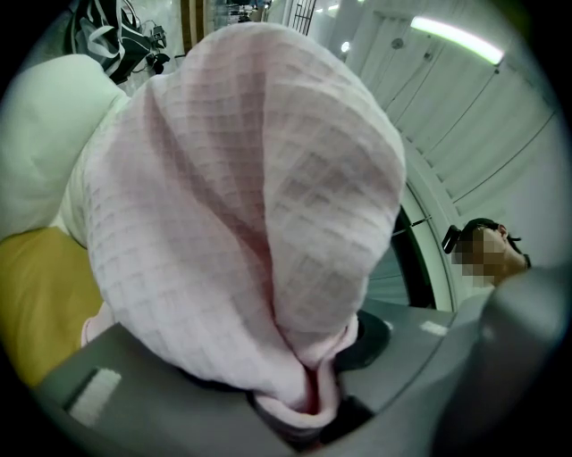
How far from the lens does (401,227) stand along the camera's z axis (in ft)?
4.44
